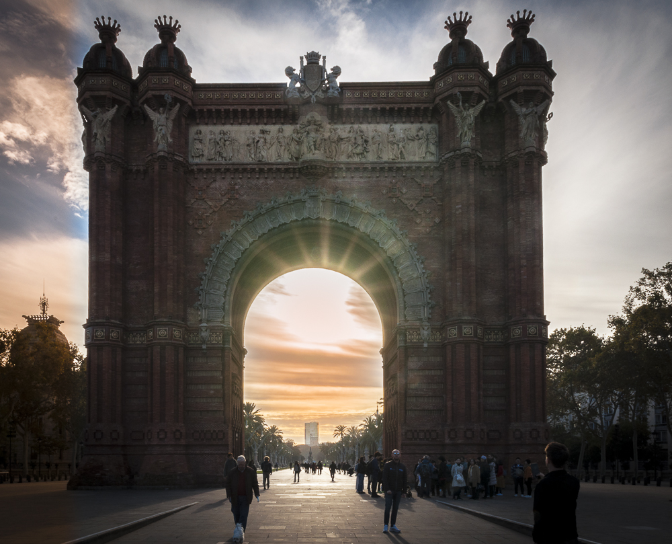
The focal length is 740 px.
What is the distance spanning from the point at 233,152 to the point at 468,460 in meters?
17.8

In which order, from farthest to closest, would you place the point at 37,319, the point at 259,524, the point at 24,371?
1. the point at 37,319
2. the point at 24,371
3. the point at 259,524

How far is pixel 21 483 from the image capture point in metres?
46.8

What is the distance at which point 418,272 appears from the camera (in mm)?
34156

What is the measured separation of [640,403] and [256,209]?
35655 millimetres

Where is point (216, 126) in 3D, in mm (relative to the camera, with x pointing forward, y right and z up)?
(35719, -5783, 7069)

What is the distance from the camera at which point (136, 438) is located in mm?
32469

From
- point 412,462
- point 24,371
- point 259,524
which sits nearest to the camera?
point 259,524

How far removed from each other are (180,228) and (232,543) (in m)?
22.8

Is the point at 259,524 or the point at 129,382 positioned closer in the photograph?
the point at 259,524

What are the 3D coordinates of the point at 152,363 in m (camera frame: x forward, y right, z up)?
(32.84, -8.19, -4.07)

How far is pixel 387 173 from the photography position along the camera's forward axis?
35250 mm

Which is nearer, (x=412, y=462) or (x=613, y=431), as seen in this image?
(x=412, y=462)

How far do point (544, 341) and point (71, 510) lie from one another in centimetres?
2082

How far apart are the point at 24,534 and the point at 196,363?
762 inches

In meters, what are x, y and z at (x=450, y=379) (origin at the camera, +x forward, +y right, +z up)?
(32.44, 5.04, -4.73)

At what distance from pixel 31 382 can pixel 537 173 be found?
36.0 m

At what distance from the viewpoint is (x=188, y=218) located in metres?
35.0

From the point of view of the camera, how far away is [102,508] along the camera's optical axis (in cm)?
2025

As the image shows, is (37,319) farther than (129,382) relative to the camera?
Yes

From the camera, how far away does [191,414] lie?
33.2 metres

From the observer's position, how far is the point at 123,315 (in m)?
33.7

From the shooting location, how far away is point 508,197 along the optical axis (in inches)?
1351
